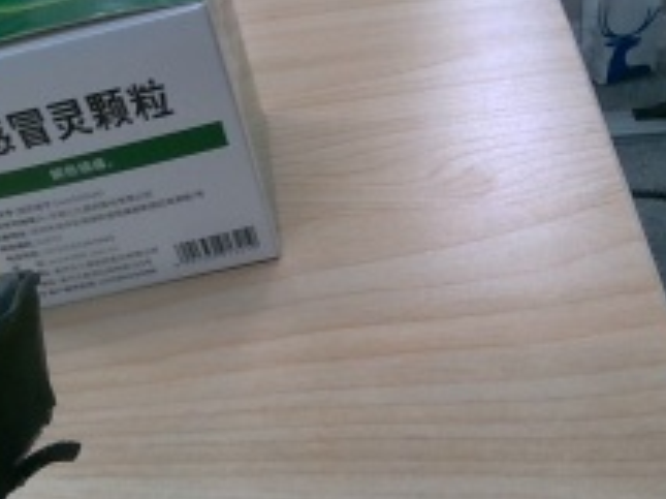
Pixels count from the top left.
Can you see the carton? Return JSON. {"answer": true}
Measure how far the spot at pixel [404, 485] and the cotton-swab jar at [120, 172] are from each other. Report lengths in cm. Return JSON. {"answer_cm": null}
